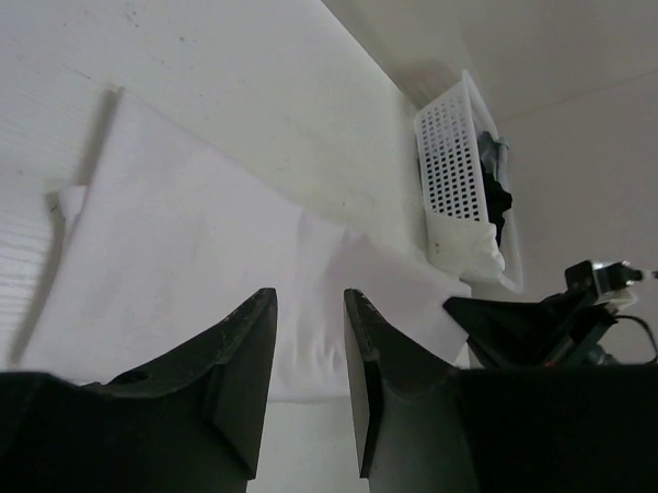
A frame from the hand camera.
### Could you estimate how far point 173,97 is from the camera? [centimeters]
30.7 centimetres

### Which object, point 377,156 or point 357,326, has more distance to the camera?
point 377,156

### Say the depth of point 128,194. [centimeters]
26.2 centimetres

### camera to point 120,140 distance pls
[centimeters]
26.5 centimetres

